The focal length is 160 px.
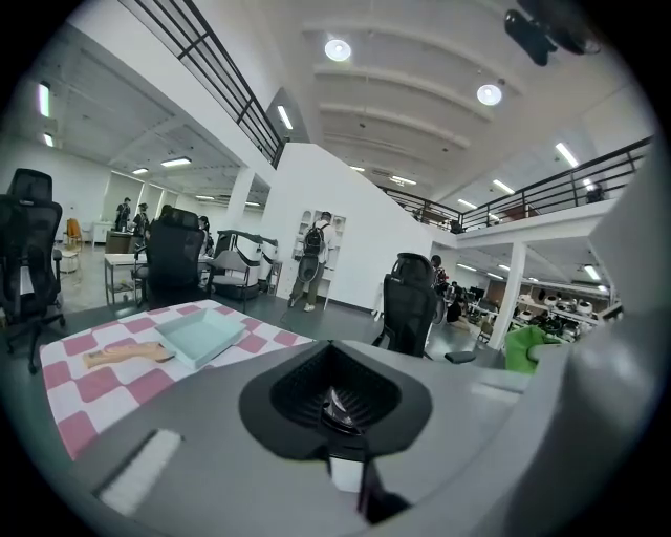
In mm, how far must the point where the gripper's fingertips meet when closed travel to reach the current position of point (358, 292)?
3149

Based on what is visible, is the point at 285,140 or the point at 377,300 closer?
the point at 377,300

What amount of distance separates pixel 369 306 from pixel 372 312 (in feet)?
0.427

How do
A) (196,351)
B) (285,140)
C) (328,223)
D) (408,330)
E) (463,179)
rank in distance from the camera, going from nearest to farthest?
(196,351) → (408,330) → (328,223) → (285,140) → (463,179)

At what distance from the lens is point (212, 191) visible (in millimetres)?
3713

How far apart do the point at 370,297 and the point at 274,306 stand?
189.2 cm

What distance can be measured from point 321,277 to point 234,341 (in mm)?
2267

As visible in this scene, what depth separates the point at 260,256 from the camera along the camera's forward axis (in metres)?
2.557

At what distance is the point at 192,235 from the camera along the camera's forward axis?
1.187m

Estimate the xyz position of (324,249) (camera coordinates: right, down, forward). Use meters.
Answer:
(-0.101, -0.272, 2.476)

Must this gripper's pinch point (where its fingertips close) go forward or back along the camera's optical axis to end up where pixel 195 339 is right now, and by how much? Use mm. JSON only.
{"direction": "forward", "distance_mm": 199}

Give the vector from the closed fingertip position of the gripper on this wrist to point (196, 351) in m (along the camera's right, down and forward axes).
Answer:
(-0.321, 0.147, 0.163)

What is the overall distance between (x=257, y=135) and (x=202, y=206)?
2.738m

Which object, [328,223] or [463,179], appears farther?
[463,179]

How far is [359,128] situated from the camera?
4256mm

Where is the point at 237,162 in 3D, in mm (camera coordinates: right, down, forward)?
(-1738, -1946, 2366)

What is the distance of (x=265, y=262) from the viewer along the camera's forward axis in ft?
9.436

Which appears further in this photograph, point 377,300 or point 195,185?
point 195,185

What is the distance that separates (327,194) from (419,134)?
12.681 ft

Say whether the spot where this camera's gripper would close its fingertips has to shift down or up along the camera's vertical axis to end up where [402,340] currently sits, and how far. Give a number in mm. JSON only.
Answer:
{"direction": "down", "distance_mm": 385}

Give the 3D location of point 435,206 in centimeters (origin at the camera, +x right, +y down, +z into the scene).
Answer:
(342.1, -196.9, 440.9)

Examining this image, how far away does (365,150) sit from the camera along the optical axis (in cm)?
478.1

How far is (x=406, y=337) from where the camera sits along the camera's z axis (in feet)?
2.625

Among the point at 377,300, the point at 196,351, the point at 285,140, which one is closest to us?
the point at 196,351

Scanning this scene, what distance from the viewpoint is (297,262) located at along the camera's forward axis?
117.24 inches

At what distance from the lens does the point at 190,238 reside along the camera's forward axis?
3.851 feet

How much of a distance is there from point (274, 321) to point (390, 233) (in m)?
2.723
